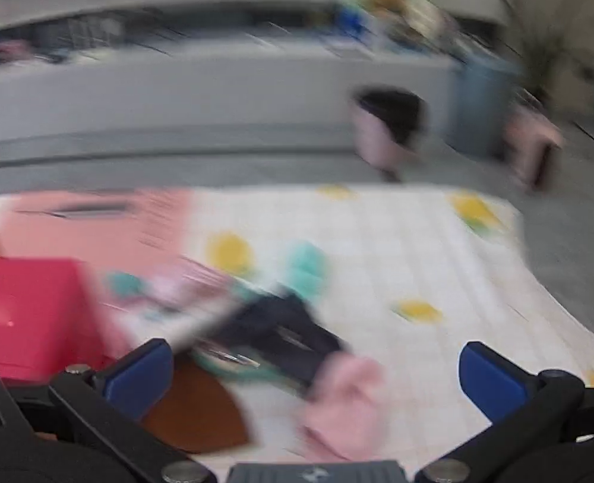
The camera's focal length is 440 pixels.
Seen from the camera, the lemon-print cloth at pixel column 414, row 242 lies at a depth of 0.5 meters.
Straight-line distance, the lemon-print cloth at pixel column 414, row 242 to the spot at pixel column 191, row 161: 1.2 meters.
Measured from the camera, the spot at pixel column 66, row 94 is 1.6 meters away.
